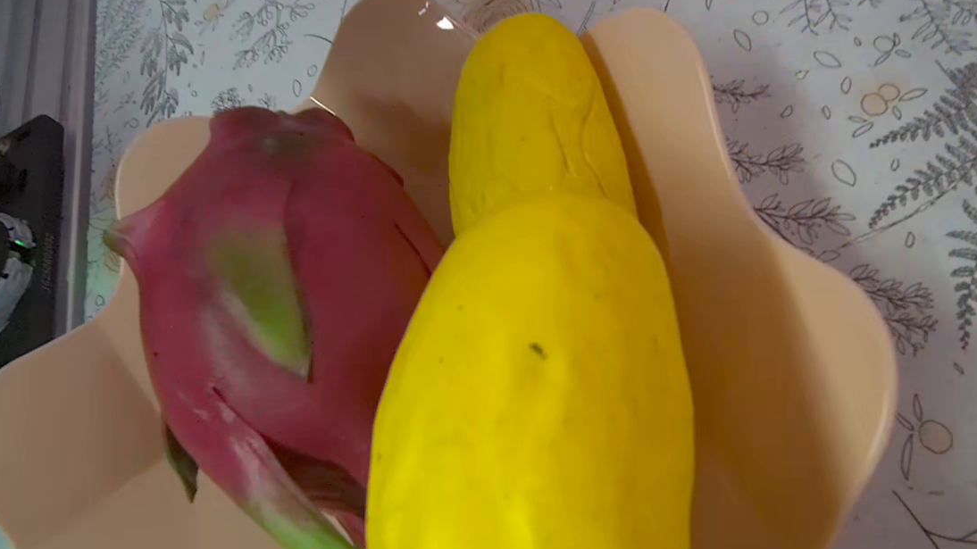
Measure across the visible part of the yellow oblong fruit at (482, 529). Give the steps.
Physical span ≈ 4.3 cm
Endpoints: (367, 531), (689, 526)
Apparent span = √((689 - 367)² + (531 - 526)²) = 322 px
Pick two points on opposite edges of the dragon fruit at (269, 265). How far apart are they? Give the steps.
Physical span ≈ 9.2 cm
Endpoints: (223, 489), (301, 113)
Apparent span = √((301 - 223)² + (489 - 113)²) = 384 px
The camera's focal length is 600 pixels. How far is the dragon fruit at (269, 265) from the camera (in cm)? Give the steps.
Distance from the camera = focal length · physical span / apparent span = 600 · 9.2 / 384 = 14.4 cm
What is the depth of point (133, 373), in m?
0.208
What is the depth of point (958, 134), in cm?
19.4
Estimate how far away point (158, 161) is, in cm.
20.3
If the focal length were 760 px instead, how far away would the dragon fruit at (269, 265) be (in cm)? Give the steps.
Distance from the camera = focal length · physical span / apparent span = 760 · 9.2 / 384 = 18.2 cm
